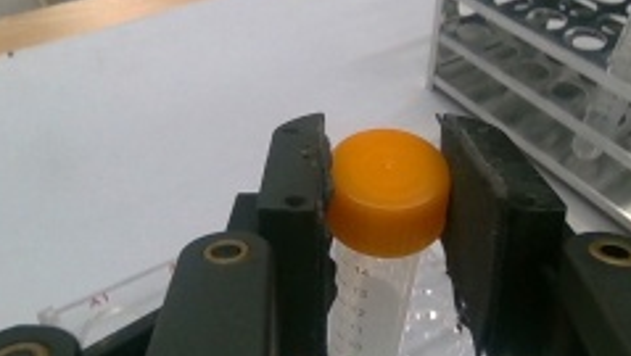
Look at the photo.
**Which is at less depth: the surface at <246, 38> or the surface at <357, 183>?**
The surface at <357, 183>.

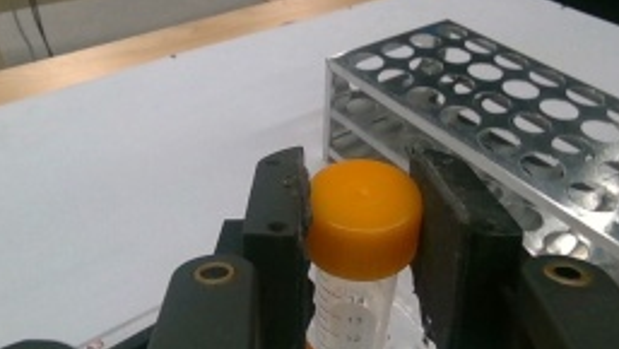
**Which is at less depth: the surface at <37, 15> or the surface at <348, 217>?**
The surface at <348, 217>.

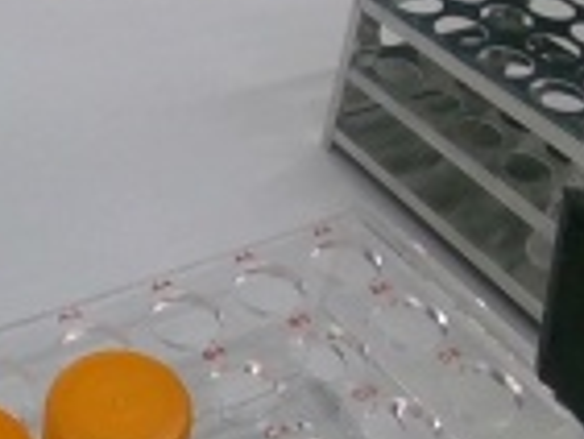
**Which is at less depth: the surface at <523, 171> or the surface at <246, 151>?**
The surface at <523, 171>.

